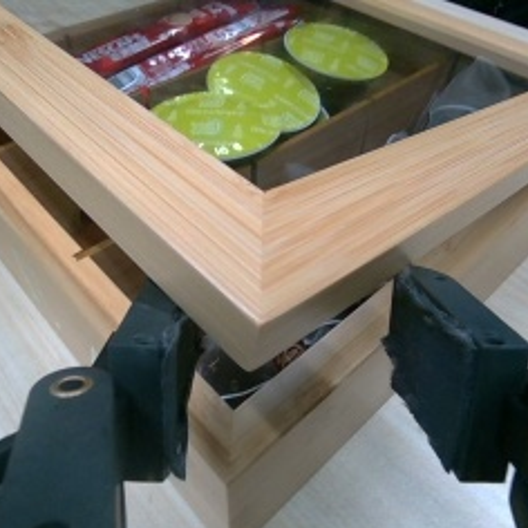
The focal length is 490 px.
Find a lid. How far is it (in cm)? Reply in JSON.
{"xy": [327, 48], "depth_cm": 24.0}
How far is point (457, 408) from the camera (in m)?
0.072
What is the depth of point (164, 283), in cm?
8.5
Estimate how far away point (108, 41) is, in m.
0.249
